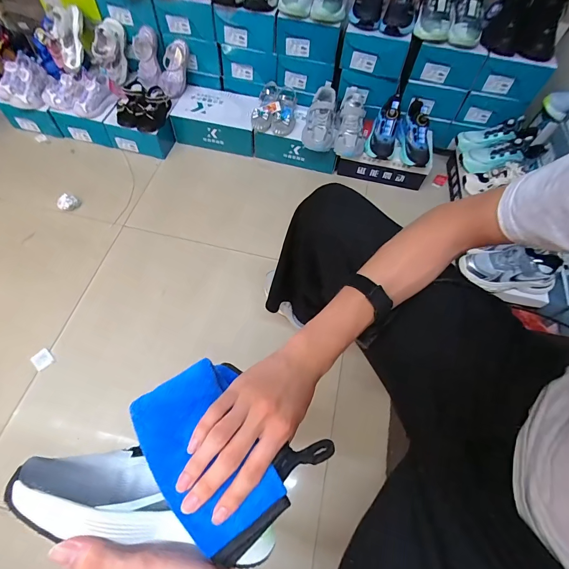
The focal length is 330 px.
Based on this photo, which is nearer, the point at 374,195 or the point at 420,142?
the point at 420,142

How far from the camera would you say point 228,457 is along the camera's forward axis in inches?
11.19

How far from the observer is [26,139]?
1.30 m

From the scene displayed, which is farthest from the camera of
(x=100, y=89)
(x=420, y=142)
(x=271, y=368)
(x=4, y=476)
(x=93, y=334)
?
(x=100, y=89)

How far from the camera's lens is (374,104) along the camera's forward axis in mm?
1208

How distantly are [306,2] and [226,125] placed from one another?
1.467 ft

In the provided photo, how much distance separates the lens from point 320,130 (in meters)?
1.12

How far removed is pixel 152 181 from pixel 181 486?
128.0 cm

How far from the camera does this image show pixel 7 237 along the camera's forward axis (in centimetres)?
104.7

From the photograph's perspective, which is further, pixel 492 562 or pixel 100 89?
pixel 100 89

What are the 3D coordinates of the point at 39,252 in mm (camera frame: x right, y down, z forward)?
(-778, -103, 1036)

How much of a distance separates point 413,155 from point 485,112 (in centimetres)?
30.4

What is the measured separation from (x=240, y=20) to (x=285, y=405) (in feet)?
4.33

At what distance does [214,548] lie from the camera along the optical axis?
10.65 inches

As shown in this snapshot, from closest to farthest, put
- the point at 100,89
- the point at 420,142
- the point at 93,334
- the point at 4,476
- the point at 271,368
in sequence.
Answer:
1. the point at 271,368
2. the point at 4,476
3. the point at 93,334
4. the point at 420,142
5. the point at 100,89

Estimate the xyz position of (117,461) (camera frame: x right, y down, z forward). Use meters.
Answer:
(-0.151, 0.160, 0.296)

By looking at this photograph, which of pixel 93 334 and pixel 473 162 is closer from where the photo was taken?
pixel 93 334

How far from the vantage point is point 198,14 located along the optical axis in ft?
3.74

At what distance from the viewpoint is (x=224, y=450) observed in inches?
11.22

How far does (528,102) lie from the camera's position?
1.06 m

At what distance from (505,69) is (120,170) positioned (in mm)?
1373

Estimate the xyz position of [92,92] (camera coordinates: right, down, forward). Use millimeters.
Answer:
(-708, -708, 1201)

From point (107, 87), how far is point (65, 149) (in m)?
0.31
